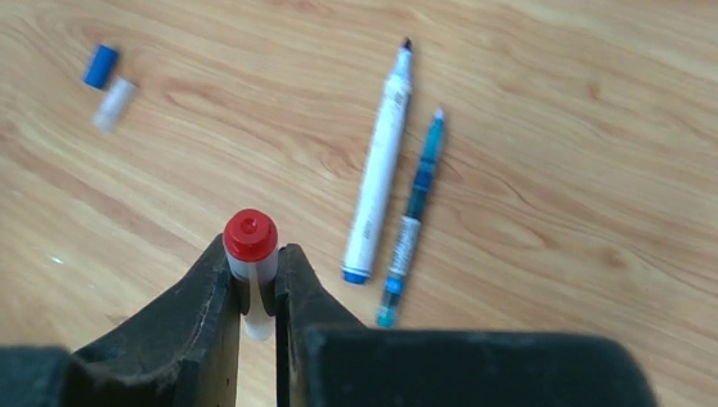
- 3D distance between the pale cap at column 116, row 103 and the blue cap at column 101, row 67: 3.1cm
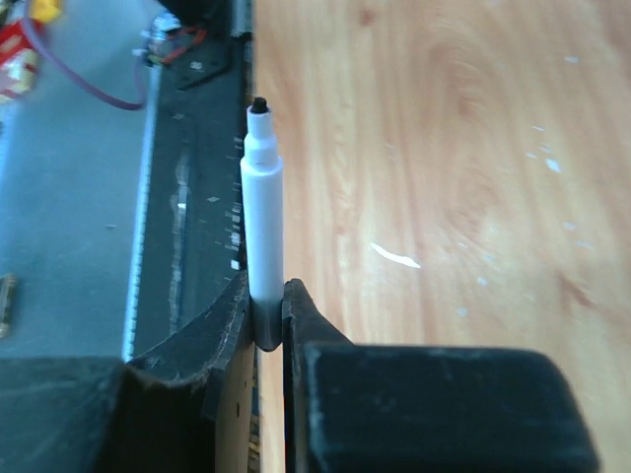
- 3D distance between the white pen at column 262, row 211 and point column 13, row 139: 72.1cm
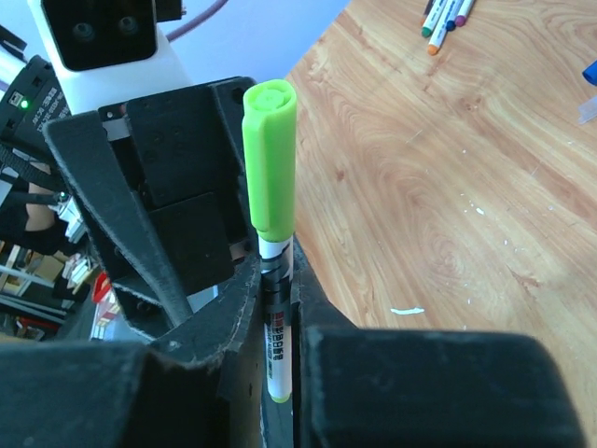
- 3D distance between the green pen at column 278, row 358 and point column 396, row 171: 33.4cm
